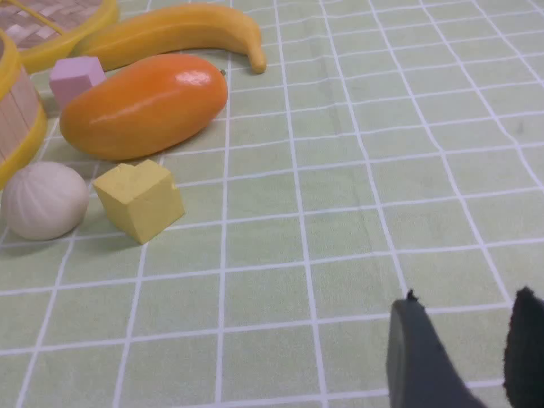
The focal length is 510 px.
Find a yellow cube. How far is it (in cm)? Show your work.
Pixel: (137, 190)
Edges: (120, 163), (161, 231)
Span in pixels = sqrt((161 - 120)^2 + (231 - 163)^2) = 79 px
True span: about 4.7 cm
Depth = focal length * true span / span in pixels = 510 * 4.7 / 79 = 30.3 cm
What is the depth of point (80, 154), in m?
0.39
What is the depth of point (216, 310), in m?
0.27
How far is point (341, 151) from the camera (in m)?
0.35
